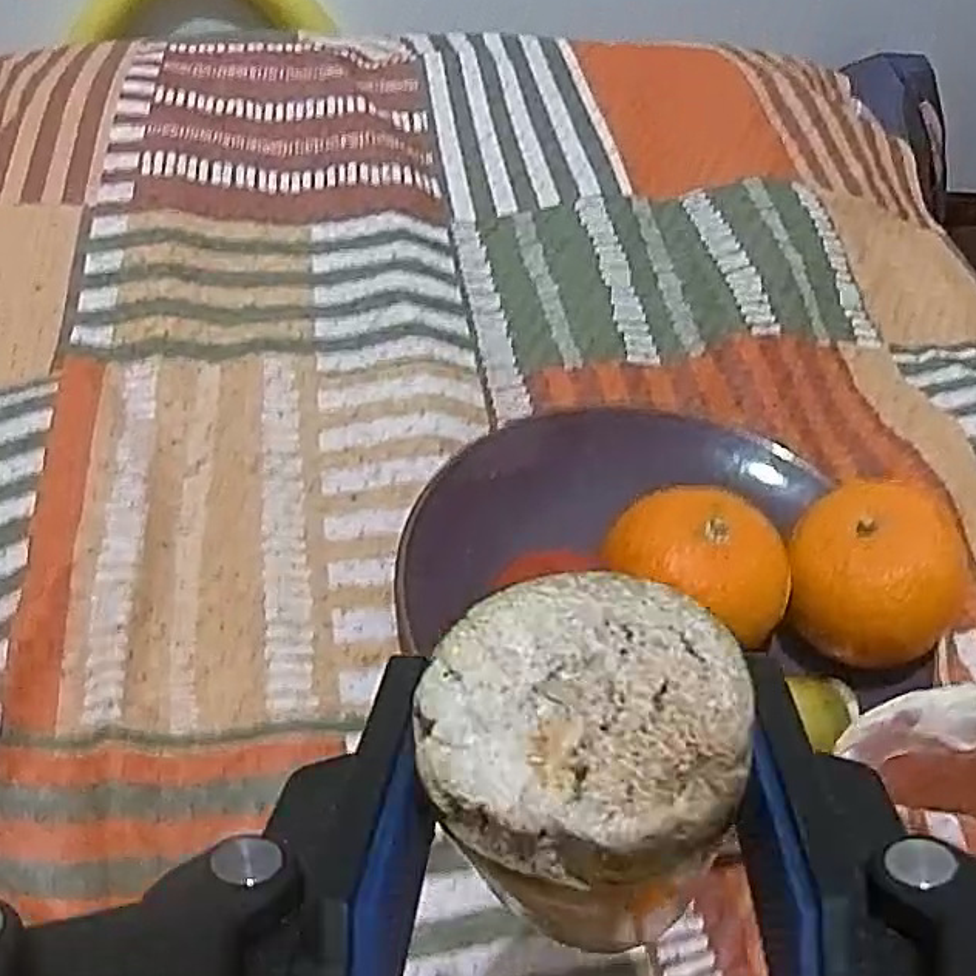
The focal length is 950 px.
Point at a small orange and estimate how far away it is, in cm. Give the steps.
Position in the image: (703, 542)
Edges: (630, 506), (787, 598)
Apparent size = sqrt((787 - 630)^2 + (598 - 506)^2) = 182 px
Actual size: about 6.0 cm
Depth = focal length * actual size / apparent size = 950 * 6.0 / 182 = 31.3 cm
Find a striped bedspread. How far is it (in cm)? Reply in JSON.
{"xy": [25, 586], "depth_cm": 28.5}
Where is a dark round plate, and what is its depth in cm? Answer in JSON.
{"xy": [549, 481], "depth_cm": 36.4}
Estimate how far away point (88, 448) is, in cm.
33.9
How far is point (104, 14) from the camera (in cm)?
106.8
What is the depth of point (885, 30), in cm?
151.3
